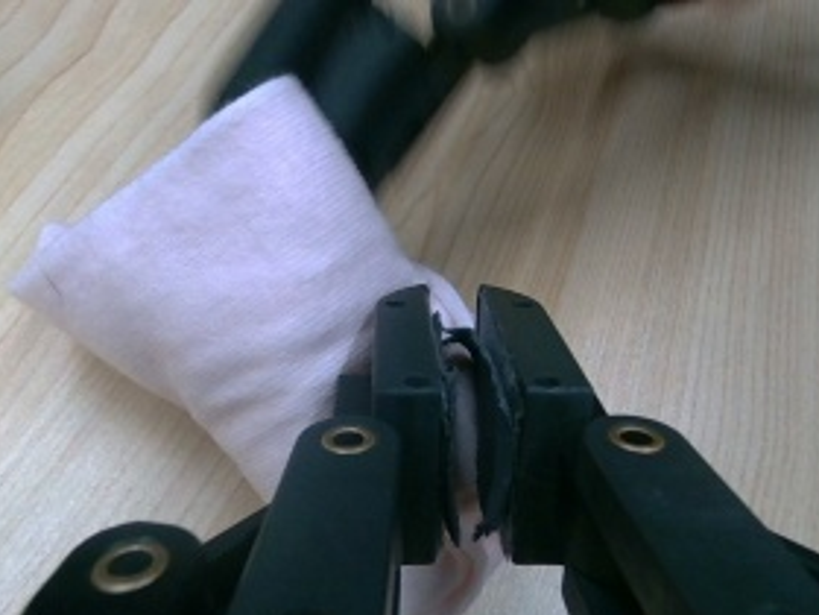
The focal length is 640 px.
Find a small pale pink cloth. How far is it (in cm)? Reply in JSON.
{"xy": [214, 282], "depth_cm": 8.8}
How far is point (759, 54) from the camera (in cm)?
20.7
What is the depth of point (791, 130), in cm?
18.9
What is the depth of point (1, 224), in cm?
14.6
